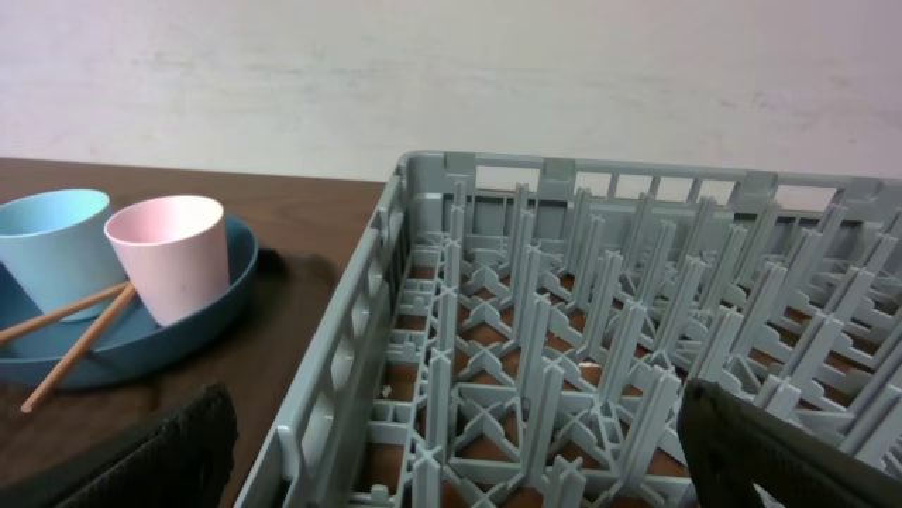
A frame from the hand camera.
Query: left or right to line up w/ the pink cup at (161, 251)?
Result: left
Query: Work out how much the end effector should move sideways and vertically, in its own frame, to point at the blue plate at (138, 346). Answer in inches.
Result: left by 7.5 inches; down by 3.8 inches
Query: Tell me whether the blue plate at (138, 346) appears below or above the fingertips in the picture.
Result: above
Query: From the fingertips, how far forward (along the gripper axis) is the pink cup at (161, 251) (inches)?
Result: roughly 7.6 inches
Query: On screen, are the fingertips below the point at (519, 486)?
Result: no
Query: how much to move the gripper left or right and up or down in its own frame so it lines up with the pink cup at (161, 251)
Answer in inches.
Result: left by 7.3 inches; down by 2.0 inches
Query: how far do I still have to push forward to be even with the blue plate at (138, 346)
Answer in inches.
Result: roughly 6.1 inches
